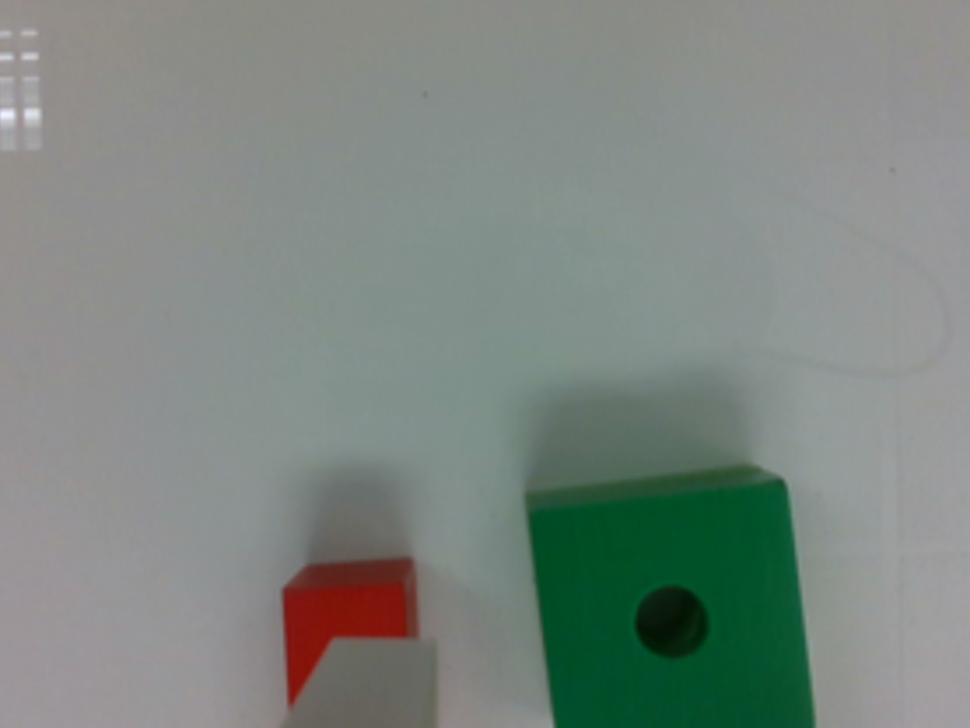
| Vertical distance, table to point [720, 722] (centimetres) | 3 |
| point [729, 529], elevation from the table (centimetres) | 3 |
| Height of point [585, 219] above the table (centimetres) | 0 |
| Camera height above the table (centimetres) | 27 |
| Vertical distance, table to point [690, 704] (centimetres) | 3 |
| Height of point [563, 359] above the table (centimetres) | 0 |
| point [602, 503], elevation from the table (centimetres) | 3 |
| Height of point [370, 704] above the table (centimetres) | 16 |
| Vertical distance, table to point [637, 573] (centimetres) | 3 |
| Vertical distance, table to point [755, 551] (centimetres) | 3 |
